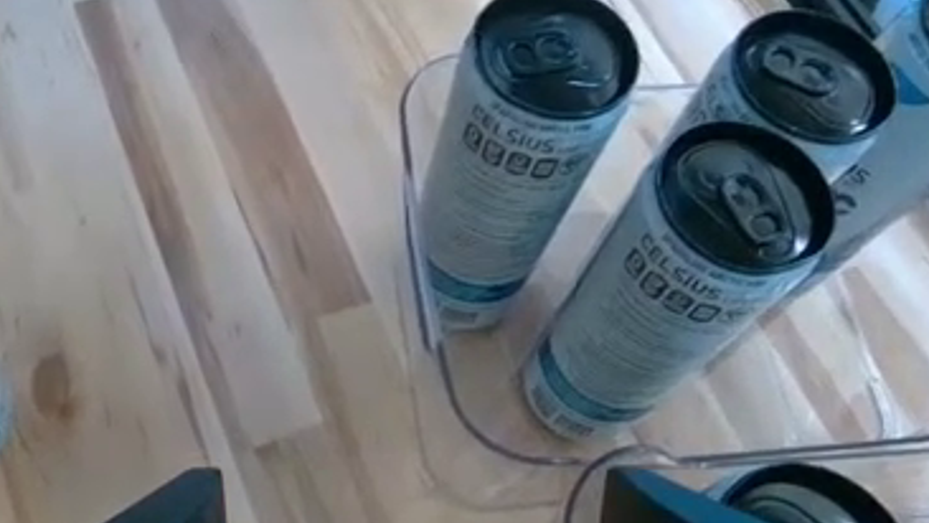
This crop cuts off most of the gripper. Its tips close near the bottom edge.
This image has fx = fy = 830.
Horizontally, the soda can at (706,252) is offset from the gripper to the right.
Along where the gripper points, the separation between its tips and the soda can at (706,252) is 0.14 m.
